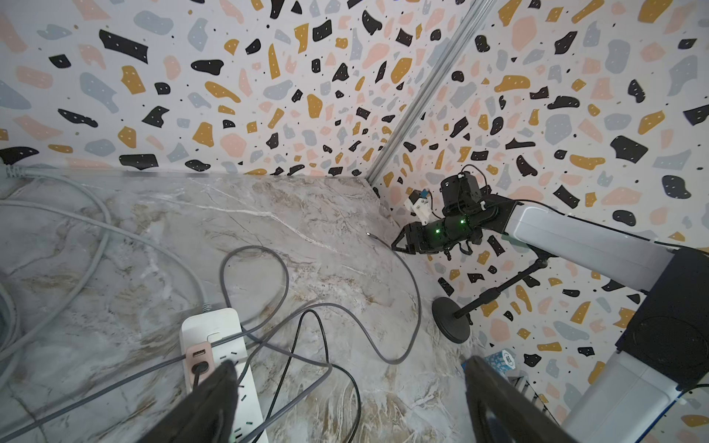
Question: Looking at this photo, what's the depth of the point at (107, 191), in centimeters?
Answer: 43.0 centimeters

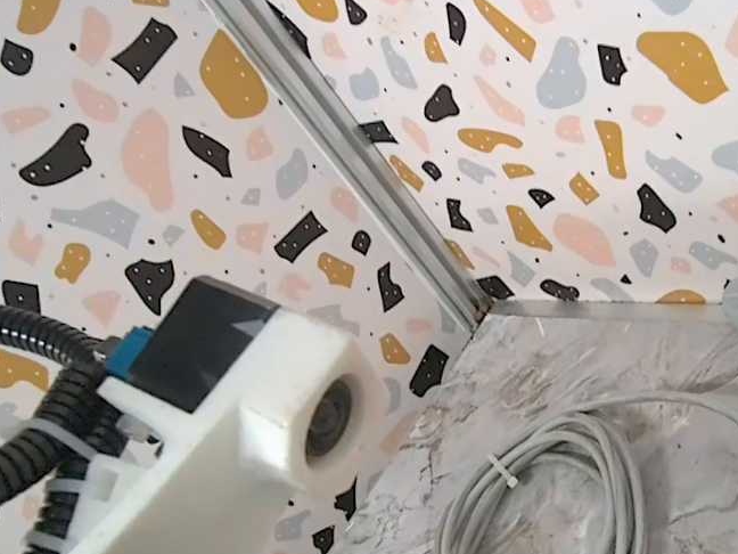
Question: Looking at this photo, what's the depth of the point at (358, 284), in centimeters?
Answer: 80.5 centimeters

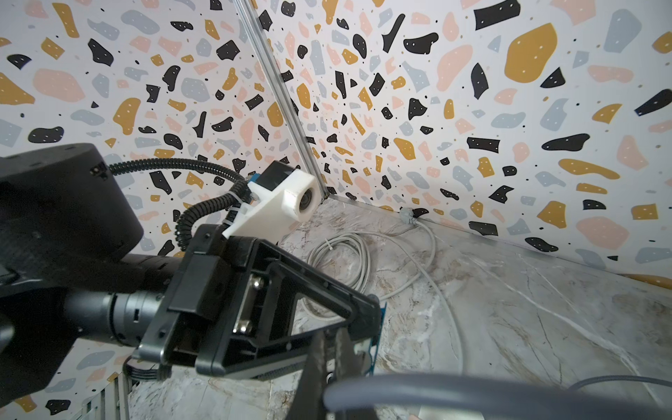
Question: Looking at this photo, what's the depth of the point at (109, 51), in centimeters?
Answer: 47.1 centimeters

